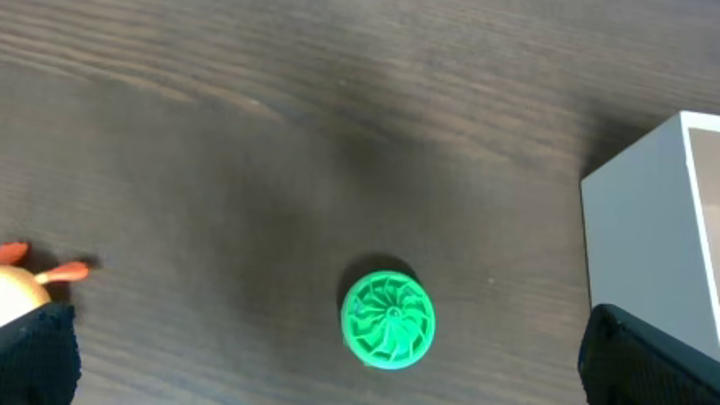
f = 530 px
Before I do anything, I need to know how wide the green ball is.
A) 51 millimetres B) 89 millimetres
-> A
